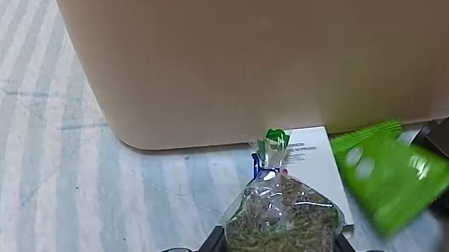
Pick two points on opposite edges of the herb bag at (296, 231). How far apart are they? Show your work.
True span ≈ 4.2 cm
Edges: (225, 233), (339, 231)
Span in pixels = √((339 − 225)² + (233 − 231)²) = 114 px
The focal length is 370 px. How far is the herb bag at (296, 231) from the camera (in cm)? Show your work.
Distance = focal length × true span ÷ span in pixels = 370 × 4.2 ÷ 114 = 13.6 cm
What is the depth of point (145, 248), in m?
0.16
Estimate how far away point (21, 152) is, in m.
0.18
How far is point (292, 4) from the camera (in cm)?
13.1
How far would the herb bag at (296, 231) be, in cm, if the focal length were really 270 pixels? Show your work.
Distance = focal length × true span ÷ span in pixels = 270 × 4.2 ÷ 114 = 9.9 cm
